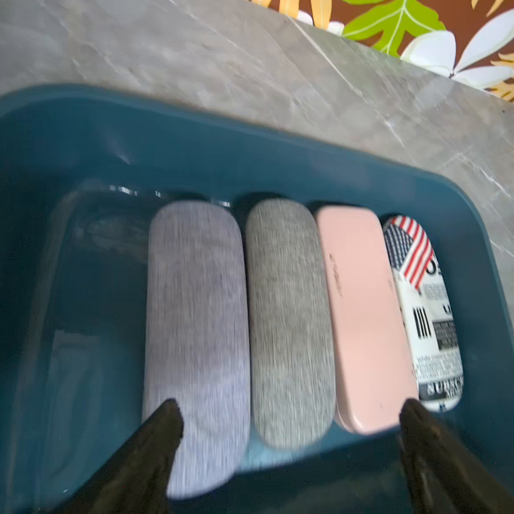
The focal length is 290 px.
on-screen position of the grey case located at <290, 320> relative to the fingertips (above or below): above
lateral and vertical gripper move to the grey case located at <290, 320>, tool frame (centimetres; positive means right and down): (0.1, 3.5)
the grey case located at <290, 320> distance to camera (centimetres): 19.2
